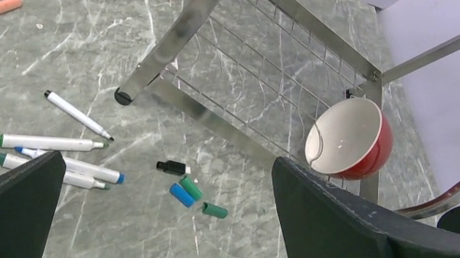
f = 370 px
the white pen @ (x=55, y=99) left-right relation to gripper	left
jaw tip to the blue cap @ (x=177, y=191) distance	27.7 cm
